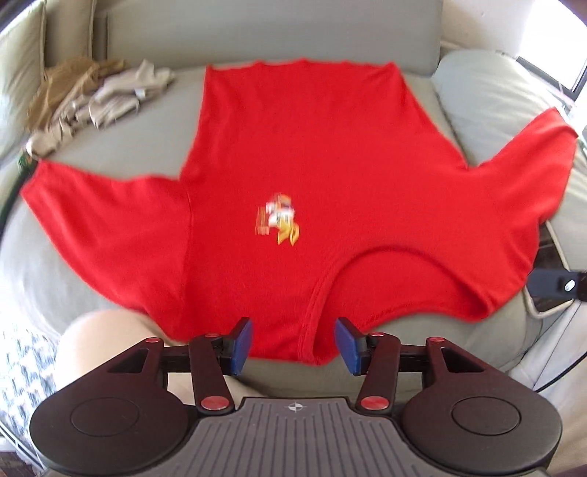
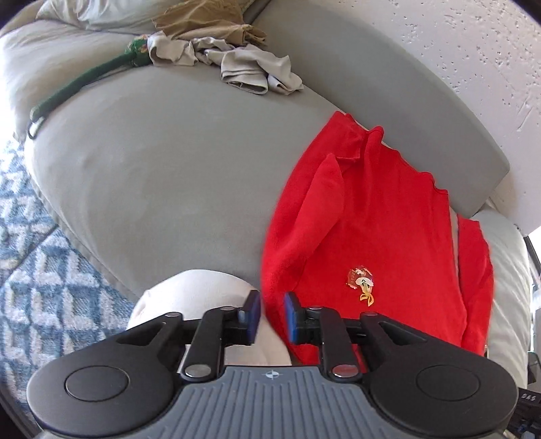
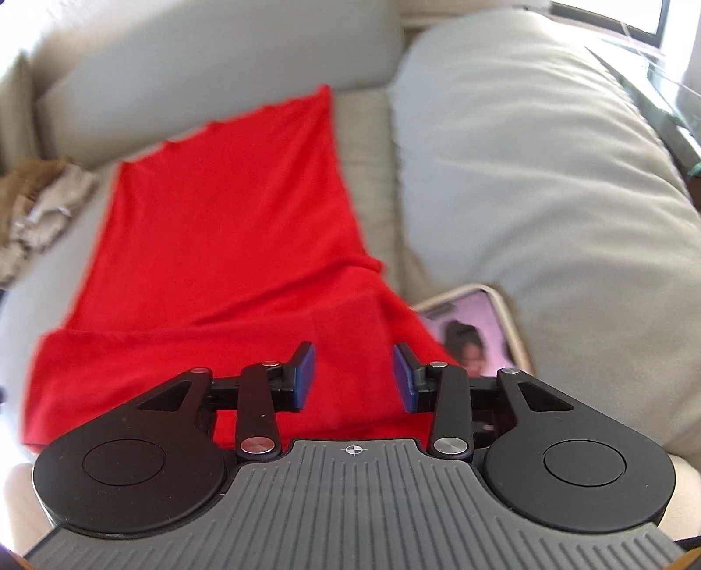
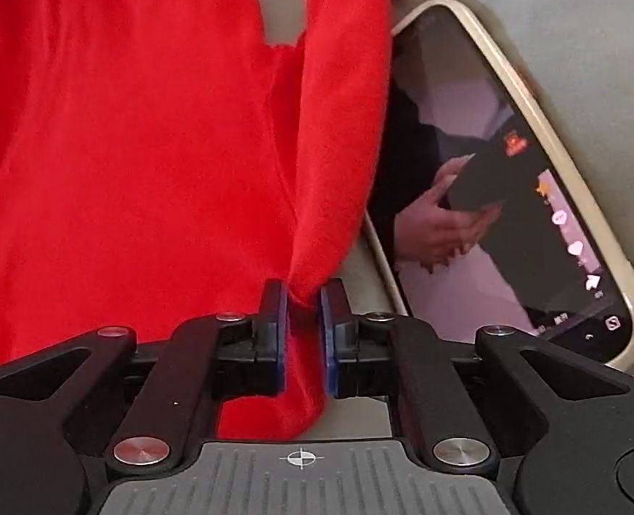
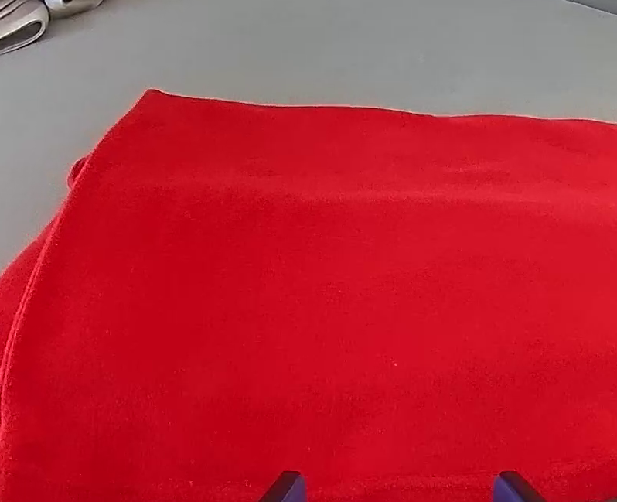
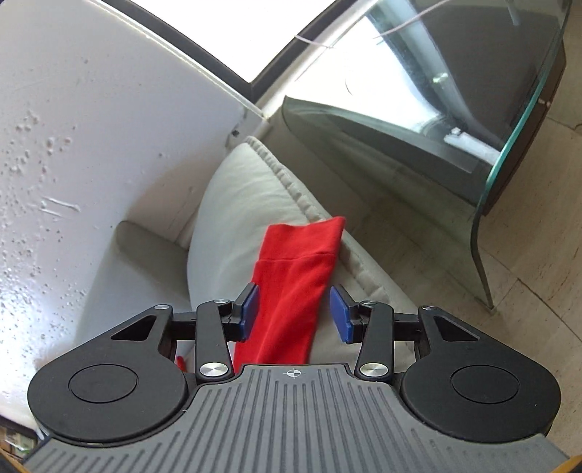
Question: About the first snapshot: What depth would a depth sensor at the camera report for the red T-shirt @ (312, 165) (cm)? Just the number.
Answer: 30.0

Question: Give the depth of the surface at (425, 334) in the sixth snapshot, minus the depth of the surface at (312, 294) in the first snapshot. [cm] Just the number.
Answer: -13.7

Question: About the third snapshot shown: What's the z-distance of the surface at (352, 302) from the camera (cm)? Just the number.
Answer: 22.5

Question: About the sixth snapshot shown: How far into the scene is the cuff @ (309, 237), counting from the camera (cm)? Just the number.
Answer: 25.3

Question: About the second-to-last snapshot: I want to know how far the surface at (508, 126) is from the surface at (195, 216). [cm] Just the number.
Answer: 21.3

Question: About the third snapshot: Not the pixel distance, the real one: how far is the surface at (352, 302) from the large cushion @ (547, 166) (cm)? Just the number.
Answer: 18.6

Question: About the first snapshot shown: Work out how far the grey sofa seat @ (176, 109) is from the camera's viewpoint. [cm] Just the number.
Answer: 37.7

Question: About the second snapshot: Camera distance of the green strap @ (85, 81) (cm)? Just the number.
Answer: 27.1

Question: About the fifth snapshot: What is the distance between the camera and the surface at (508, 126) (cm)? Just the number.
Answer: 34.4

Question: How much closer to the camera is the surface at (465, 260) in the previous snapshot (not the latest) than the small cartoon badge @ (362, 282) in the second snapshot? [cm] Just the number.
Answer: 4.3

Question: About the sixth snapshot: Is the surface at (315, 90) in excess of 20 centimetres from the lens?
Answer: Yes

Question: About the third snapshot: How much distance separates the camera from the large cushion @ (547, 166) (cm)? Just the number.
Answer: 21.7

